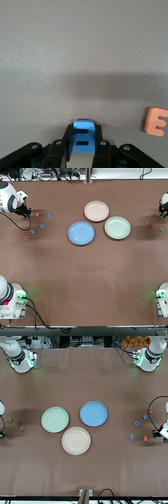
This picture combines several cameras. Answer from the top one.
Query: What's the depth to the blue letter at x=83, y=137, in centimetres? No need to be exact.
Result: Depth: 15 centimetres.
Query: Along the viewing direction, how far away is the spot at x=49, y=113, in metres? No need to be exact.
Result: The depth is 0.16 metres.
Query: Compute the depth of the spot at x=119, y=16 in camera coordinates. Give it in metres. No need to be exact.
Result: 0.15 metres, roughly.
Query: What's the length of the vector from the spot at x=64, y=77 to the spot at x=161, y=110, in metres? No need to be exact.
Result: Straight line: 0.12 metres.
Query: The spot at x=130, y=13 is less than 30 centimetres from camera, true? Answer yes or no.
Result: yes
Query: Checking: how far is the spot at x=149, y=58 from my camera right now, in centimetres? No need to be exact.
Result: About 15 centimetres.
